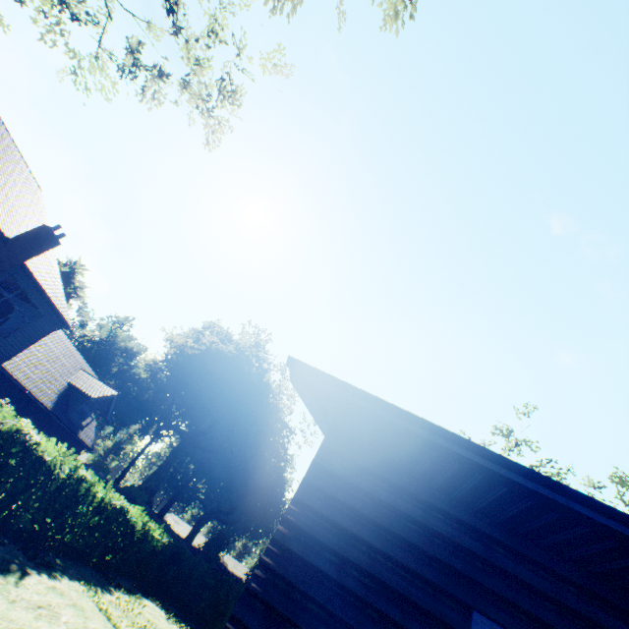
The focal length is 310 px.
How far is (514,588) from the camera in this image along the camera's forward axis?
3.27 metres

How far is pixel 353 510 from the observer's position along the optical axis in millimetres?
3695

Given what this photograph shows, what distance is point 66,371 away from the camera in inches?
884

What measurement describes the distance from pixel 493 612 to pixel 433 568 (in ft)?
2.02

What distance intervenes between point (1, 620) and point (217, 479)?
53.9m

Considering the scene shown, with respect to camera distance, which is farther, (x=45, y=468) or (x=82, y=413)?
(x=82, y=413)

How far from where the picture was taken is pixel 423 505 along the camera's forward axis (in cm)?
377

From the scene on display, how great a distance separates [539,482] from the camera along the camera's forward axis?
2826mm

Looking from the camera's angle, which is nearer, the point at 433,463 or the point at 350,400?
the point at 350,400

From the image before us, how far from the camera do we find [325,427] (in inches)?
277

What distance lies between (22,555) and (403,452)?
1175 cm

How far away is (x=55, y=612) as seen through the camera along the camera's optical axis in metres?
7.60

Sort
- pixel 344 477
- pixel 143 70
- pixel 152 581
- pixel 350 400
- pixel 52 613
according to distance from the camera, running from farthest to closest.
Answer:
pixel 152 581 → pixel 143 70 → pixel 52 613 → pixel 344 477 → pixel 350 400

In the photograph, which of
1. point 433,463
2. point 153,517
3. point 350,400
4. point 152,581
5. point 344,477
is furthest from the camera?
point 153,517

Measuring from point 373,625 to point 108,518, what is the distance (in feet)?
48.9

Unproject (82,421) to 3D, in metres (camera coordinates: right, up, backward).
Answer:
(-17.03, -7.81, -23.05)

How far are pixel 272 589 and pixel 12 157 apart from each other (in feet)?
77.1

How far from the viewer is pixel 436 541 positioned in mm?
3525

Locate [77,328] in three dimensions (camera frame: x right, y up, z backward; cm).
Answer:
(-4901, -294, -6494)

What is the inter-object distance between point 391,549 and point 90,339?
76.9 m

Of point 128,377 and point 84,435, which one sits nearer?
point 84,435

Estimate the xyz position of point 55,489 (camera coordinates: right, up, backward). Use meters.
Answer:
(-8.54, -5.78, -10.37)

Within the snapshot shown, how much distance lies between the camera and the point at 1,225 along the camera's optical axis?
1416 cm
